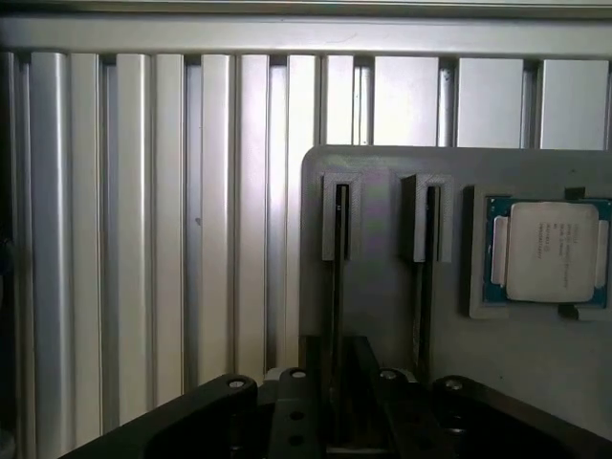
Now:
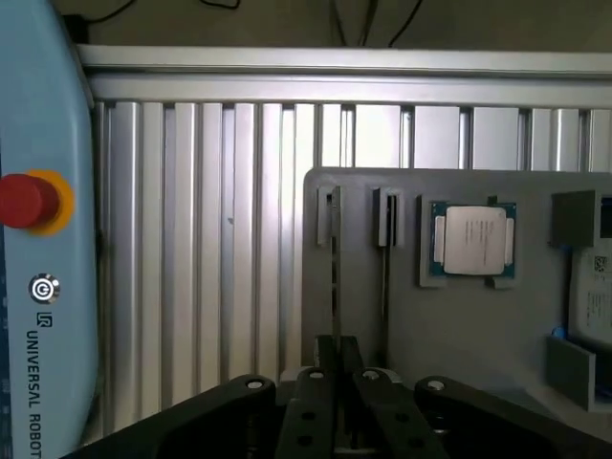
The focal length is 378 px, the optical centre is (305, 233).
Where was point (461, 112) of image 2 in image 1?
[524, 67]
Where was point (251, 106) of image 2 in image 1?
[226, 59]
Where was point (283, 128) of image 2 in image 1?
[271, 90]
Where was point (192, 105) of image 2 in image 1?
[141, 57]
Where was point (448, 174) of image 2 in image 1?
[512, 156]
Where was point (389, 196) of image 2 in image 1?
[431, 187]
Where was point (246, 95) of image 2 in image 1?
[218, 43]
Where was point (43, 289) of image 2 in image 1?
out of view
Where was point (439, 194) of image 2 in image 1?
[499, 185]
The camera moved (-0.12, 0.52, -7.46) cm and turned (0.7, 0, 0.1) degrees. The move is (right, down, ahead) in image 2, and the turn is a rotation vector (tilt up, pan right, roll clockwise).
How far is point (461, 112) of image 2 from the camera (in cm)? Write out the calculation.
In image 1: (524, 67)
Lens distortion: small
Corrected for the turn = (524, 67) rotated by (-0.7, 0, -0.1) degrees = (523, 72)
Disparity in x = 523 - 461 = 62 px
Pixels from centre = 523 - 305 = 218 px
Depth = (focal length * move right - pixels from centre * move ahead) / disparity = (378 * (-0.12) - 218 * (-7.46)) / 62 = (-45.36 - (-1626.28)) / 62 = 1580.92 / 62 = 25.5 cm
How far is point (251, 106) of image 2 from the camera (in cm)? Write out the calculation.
In image 1: (226, 59)
Lens distortion: small
Corrected for the turn = (226, 59) rotated by (-0.7, 0, -0.1) degrees = (226, 65)
Disparity in y = 65 - 106 = -41 px
Pixels from centre = 65 - 233 = -168 px
Depth = (focal length * move down - pixels from centre * move ahead) / disparity = (378 * 0.52 - (-168) * (-7.46)) / (-41) = (196.56 - 1253.28) / (-41) = -1056.72 / (-41) = 25.8 cm
